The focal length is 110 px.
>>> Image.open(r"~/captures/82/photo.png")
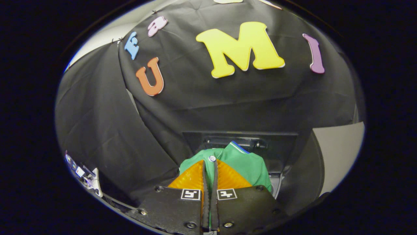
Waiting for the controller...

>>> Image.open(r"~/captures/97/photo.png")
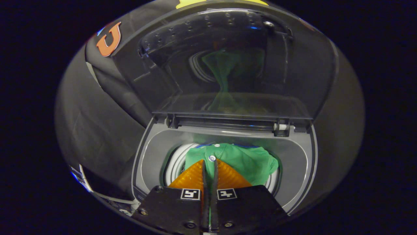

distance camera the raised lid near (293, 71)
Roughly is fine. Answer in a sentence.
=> The z-distance from the camera to the raised lid near (293, 71) is 10 cm.
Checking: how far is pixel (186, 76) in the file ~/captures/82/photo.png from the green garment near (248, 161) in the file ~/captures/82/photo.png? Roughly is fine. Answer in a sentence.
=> The distance of pixel (186, 76) in the file ~/captures/82/photo.png from the green garment near (248, 161) in the file ~/captures/82/photo.png is about 57 cm.
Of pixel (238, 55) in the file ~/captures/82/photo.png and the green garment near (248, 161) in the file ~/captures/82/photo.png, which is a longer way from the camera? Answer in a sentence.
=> Measured from the camera, the farther of pixel (238, 55) in the file ~/captures/82/photo.png and the green garment near (248, 161) in the file ~/captures/82/photo.png is pixel (238, 55) in the file ~/captures/82/photo.png.
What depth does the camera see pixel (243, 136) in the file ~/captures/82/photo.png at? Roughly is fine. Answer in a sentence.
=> From where the picture was taken, pixel (243, 136) in the file ~/captures/82/photo.png is about 26 cm away.
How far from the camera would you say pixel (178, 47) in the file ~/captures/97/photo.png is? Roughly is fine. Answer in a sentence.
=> In camera coordinates, pixel (178, 47) in the file ~/captures/97/photo.png has a depth of 10 cm.
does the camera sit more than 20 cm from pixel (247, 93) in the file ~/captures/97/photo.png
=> no
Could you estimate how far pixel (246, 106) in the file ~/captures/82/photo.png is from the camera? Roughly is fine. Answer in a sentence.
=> Seen from the camera, pixel (246, 106) in the file ~/captures/82/photo.png lies at a depth of 52 cm.
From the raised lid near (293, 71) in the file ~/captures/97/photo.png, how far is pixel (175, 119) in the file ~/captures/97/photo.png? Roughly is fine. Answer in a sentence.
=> In the real scene, the raised lid near (293, 71) in the file ~/captures/97/photo.png and pixel (175, 119) in the file ~/captures/97/photo.png are separated by 25 cm, point to point.
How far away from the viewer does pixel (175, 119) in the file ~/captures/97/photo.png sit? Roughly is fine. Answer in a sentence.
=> The z-distance from the camera to pixel (175, 119) in the file ~/captures/97/photo.png is 23 cm.
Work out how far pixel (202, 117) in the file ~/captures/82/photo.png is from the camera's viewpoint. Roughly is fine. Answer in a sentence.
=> Along the camera's viewing axis, pixel (202, 117) in the file ~/captures/82/photo.png is 67 cm out.
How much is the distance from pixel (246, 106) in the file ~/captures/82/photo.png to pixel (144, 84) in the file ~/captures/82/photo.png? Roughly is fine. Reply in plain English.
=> Straight-line distance, pixel (246, 106) in the file ~/captures/82/photo.png to pixel (144, 84) in the file ~/captures/82/photo.png: 78 cm.
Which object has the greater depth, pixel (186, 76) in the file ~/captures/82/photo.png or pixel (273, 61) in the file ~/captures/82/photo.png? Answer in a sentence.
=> Looking at pixel (186, 76) in the file ~/captures/82/photo.png and pixel (273, 61) in the file ~/captures/82/photo.png, the one further back is pixel (186, 76) in the file ~/captures/82/photo.png.
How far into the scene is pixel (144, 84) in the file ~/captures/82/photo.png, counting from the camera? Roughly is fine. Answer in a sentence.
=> Measured from the camera, pixel (144, 84) in the file ~/captures/82/photo.png is 68 cm away.
